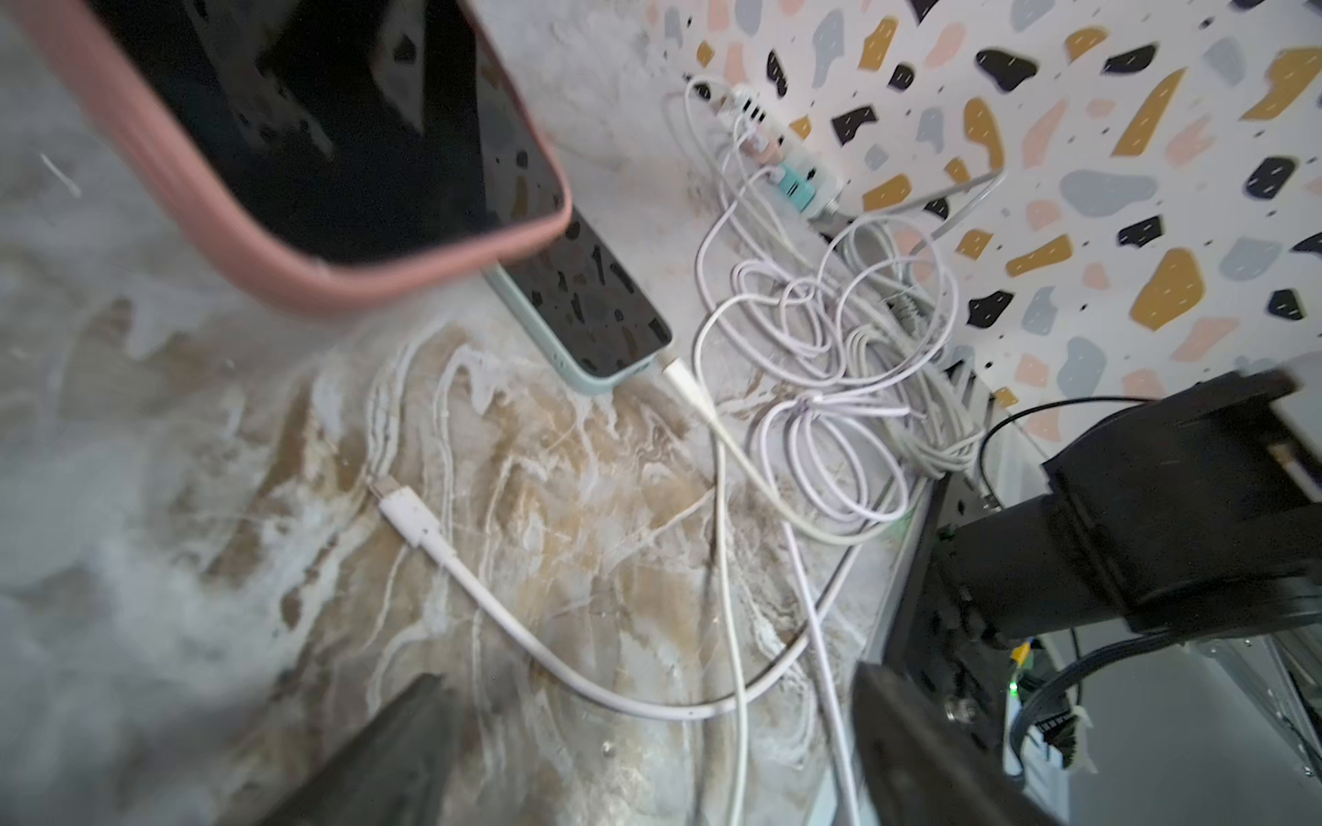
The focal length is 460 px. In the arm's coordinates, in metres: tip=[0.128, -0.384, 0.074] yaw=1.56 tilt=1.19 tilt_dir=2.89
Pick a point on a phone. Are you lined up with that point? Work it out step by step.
Phone: at (599, 331)
Going straight down, the gripper lands at: (548, 728)
Gap right in the picture ≈ -0.002 m
Gap up in the picture ≈ 0.146 m
Picture right, in the arm's axes = (cos(yaw), sin(yaw)) = (cos(1.56), sin(1.56)) = (0.011, 1.000)
Picture up, in the arm's axes = (-sin(yaw), cos(yaw)) = (-1.000, 0.011)
Move = gap right × picture right + gap up × picture up = -0.002 × (0.011, 1.000) + 0.146 × (-1.000, 0.011) = (-0.146, 0.000) m
New position = tip + move = (0.128, -0.384) + (-0.146, 0.000) = (-0.018, -0.384) m
Distance to move = √((-0.146)² + 0.000²) = 0.146 m
Lined up (within 0.02 m)? 0.146 ≥ 0.02, so no
